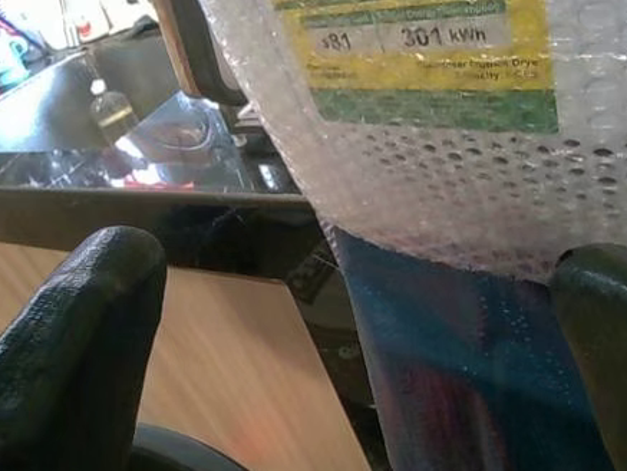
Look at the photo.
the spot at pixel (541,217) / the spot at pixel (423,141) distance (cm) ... 4
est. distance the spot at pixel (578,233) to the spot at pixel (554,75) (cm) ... 6
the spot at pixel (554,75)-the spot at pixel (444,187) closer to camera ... spot at pixel (554,75)
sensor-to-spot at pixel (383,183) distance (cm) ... 20
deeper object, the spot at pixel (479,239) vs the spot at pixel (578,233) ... spot at pixel (479,239)
